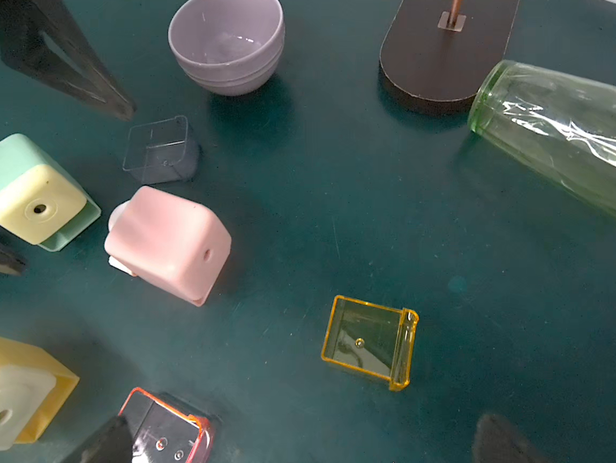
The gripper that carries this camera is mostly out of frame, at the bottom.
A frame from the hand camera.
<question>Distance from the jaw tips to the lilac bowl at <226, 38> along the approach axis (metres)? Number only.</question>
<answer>0.386</answer>
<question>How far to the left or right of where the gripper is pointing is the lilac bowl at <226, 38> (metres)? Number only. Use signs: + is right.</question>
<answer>-0.082</answer>
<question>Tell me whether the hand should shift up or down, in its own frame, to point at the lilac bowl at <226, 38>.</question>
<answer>up</answer>
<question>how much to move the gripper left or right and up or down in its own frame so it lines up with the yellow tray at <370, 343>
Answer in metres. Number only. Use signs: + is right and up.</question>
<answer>0.055, -0.106</answer>
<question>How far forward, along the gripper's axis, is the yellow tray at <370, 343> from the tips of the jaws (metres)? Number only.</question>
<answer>0.148</answer>
